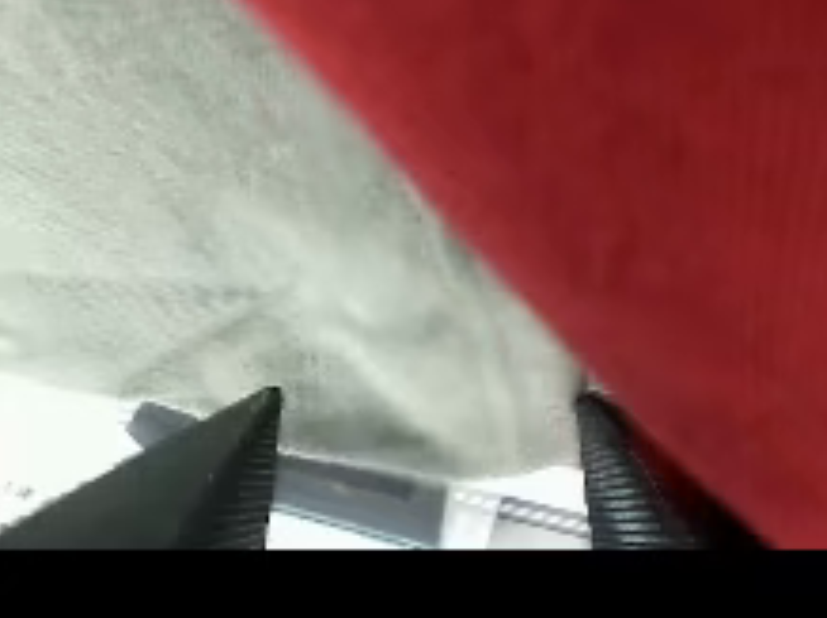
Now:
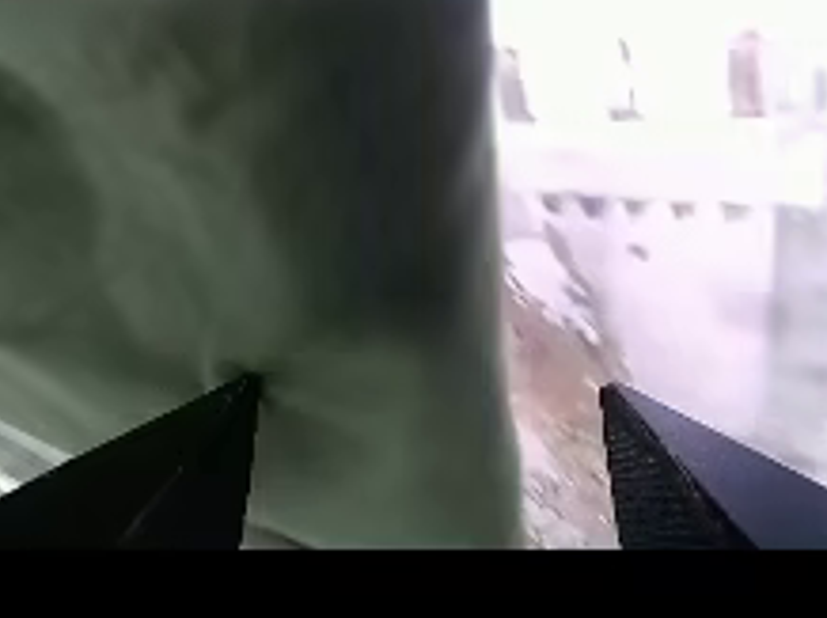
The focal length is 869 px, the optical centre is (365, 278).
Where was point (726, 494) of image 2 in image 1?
on the gripper
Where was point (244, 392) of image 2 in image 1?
on the gripper
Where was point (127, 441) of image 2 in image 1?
on the gripper
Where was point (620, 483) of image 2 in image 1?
on the gripper
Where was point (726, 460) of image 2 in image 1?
on the gripper
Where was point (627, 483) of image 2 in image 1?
on the gripper
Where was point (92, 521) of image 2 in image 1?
on the gripper
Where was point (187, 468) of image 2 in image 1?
on the gripper
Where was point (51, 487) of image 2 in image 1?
on the gripper
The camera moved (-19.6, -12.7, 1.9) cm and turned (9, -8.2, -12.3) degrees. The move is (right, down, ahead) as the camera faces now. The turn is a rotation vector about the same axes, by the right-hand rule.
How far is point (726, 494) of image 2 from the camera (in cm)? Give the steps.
In image 1: it moves with the camera, so can't triangulate
Depth by eye ≈ 11.9 cm
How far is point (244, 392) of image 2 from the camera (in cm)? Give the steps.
In image 1: it moves with the camera, so can't triangulate
Depth by eye ≈ 16.2 cm
